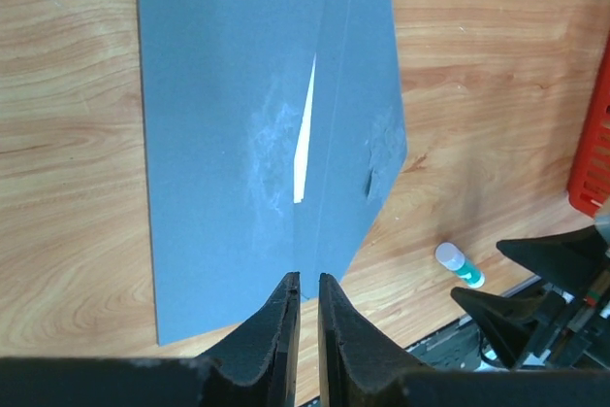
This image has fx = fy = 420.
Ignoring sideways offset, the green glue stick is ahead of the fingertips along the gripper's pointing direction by 137 millimeters.
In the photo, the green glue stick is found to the right of the gripper.
